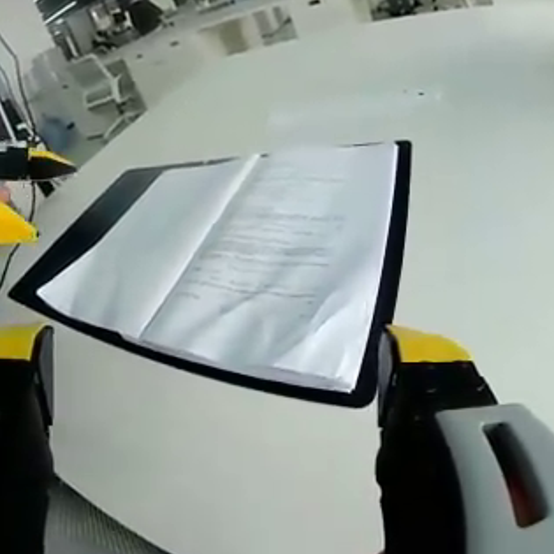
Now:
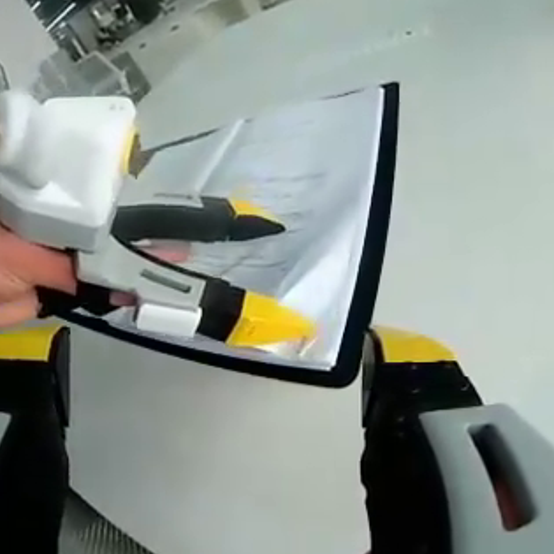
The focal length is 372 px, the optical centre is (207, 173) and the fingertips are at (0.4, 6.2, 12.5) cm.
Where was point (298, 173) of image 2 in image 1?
[317, 214]
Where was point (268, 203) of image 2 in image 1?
[288, 237]
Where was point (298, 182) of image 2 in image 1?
[317, 222]
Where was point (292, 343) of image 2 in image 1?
[313, 367]
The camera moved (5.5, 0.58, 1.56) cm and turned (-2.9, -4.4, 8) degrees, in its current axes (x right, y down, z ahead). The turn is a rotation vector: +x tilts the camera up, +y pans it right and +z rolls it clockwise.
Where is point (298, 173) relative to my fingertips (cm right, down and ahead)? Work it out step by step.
Match in image 1: (317, 214)
Lens distortion: small
Without the rotation = (317, 214) rotated by (2.9, 4.4, -8) degrees = (352, 178)
Shift in x = 352 - 298 = 54 px
Pixels from centre = 352 - 207 = 145 px
Depth = (focal length * move right - pixels from centre * move ahead) / shift = (372 * 5.5 - 145 * 1.56) / 54 = (2046 - 226.2) / 54 = 1819.8 / 54 = 33.7 cm
Right of the camera: about 8.4 cm
Down from the camera: about 0.0 cm
From the fingertips = (right, down, depth) - fingertips = (8.4, 0.0, 33.7) - (0.4, 6.2, 12.5) = (8.0, -6.2, 21.2) cm
Between the fingers? no
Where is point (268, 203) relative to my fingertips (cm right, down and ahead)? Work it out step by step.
Match in image 1: (288, 237)
Lens distortion: small
Without the rotation = (288, 237) rotated by (2.9, 4.4, -8) degrees = (325, 205)
Shift in x = 325 - 268 = 57 px
Pixels from centre = 325 - 207 = 118 px
Depth = (focal length * move right - pixels from centre * move ahead) / shift = (372 * 5.5 - 118 * 1.56) / 57 = (2046 - 184.08) / 57 = 1861.92 / 57 = 32.7 cm
Right of the camera = (x - centre x) * depth / focal length = (268 - 207) * 32.7 / 372 = 5.4 cm
Down from the camera = (y - centre y) * depth / focal length = (203 - 173) * 32.7 / 372 = 2.6 cm
From the fingertips = (right, down, depth) - fingertips = (5.4, 2.6, 32.7) - (0.4, 6.2, 12.5) = (5.0, -3.6, 20.2) cm
Between the fingers? no
